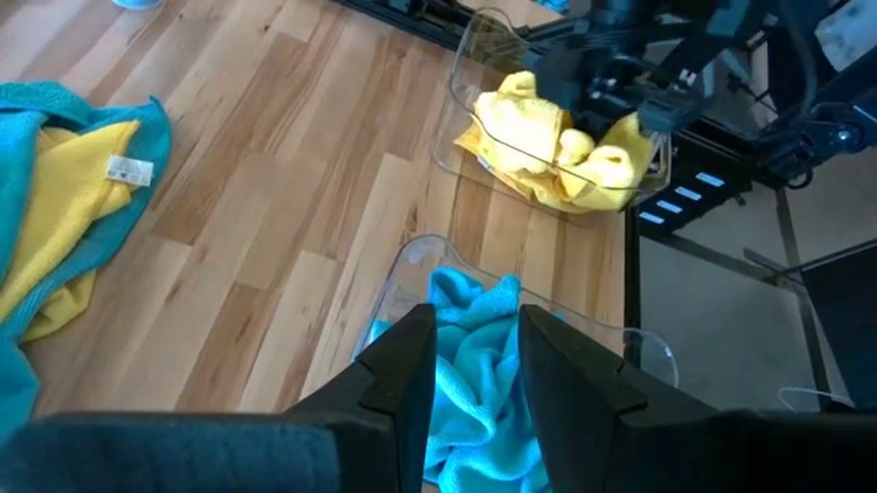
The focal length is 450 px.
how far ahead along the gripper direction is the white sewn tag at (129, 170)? Around 0.272 m.
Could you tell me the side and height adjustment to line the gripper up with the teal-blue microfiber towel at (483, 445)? 0.017 m to the right, then 0.171 m down.
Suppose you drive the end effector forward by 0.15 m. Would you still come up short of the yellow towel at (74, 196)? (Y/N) Y.
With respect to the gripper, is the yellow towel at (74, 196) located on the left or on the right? Left.
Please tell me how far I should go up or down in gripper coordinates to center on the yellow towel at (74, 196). 0.023 m down.
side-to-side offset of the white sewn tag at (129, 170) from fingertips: 0.273 m to the left.
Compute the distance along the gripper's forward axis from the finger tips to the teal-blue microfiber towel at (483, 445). Around 0.140 m.
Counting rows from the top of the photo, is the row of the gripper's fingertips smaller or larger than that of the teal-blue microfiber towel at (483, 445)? Smaller.
